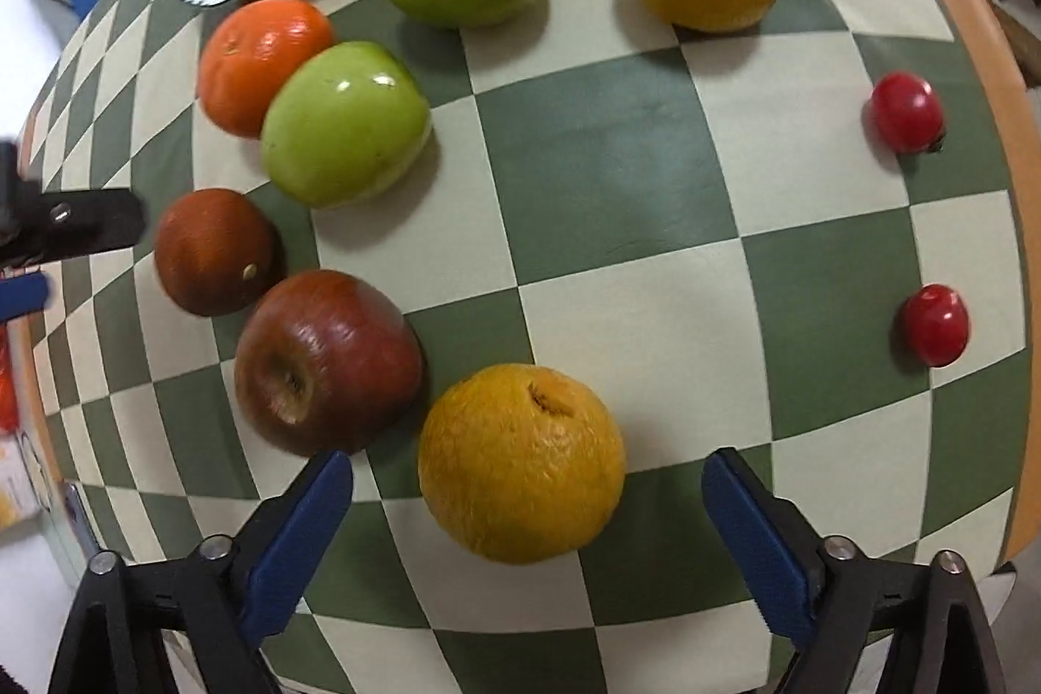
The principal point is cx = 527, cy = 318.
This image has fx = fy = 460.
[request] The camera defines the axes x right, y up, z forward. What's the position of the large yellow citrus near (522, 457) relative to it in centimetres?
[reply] (-0.1, -3.5, 11.6)
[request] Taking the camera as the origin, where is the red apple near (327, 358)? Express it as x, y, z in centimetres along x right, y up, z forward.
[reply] (-5.9, -1.0, 12.6)
